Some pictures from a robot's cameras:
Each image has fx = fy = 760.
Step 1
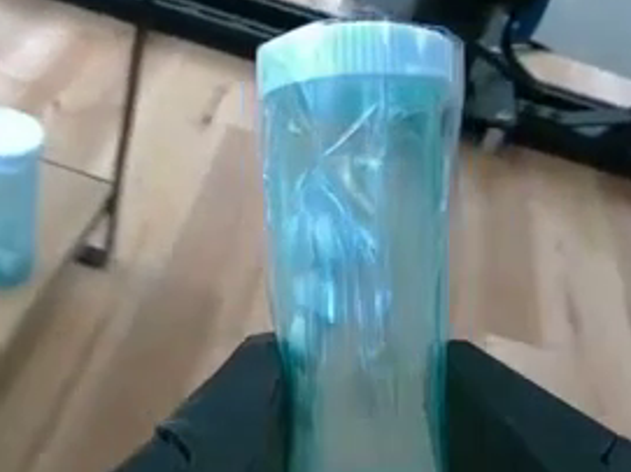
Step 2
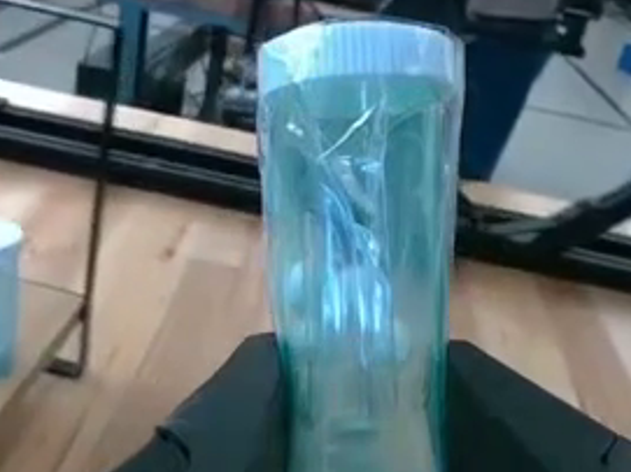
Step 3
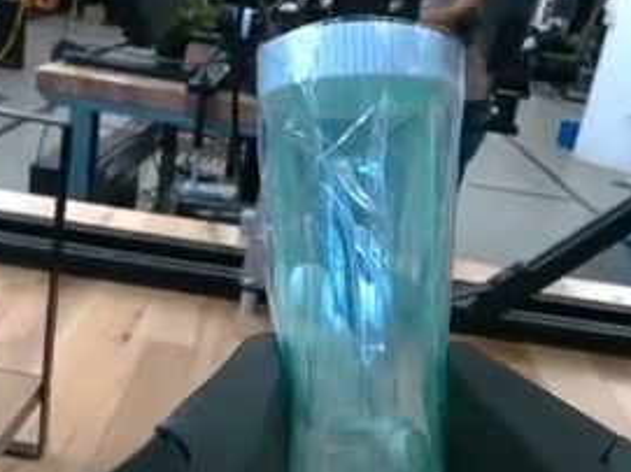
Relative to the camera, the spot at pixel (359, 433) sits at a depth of 93 mm.
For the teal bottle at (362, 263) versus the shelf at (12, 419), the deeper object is the shelf.
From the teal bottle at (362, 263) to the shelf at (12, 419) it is 301 mm.
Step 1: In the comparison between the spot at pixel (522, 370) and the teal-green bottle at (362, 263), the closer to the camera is the teal-green bottle at (362, 263).
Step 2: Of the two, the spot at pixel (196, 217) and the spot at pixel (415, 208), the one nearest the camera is the spot at pixel (415, 208).
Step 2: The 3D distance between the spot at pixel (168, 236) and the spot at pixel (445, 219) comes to 449 mm.
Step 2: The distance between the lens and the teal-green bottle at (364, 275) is 96 mm.
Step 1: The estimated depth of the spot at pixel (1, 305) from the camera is 264 mm.
